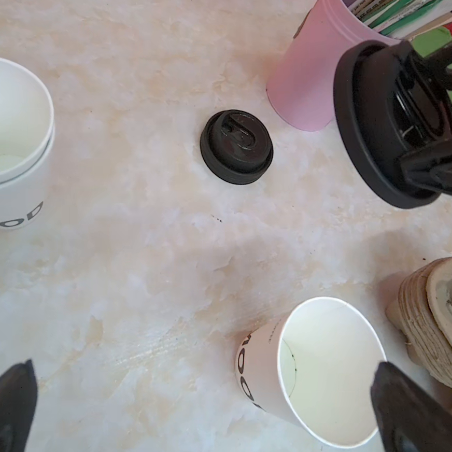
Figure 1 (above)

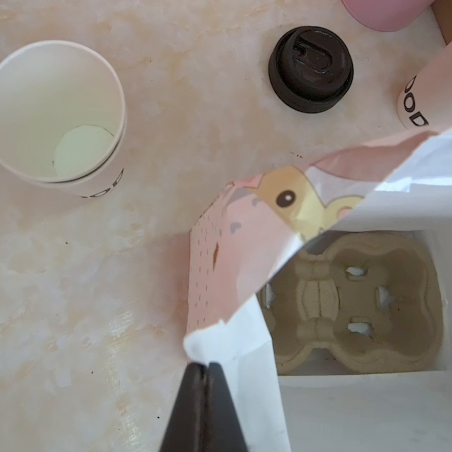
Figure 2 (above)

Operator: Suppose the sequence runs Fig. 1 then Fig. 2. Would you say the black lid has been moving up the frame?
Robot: yes
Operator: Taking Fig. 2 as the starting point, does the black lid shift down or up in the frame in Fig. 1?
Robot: down
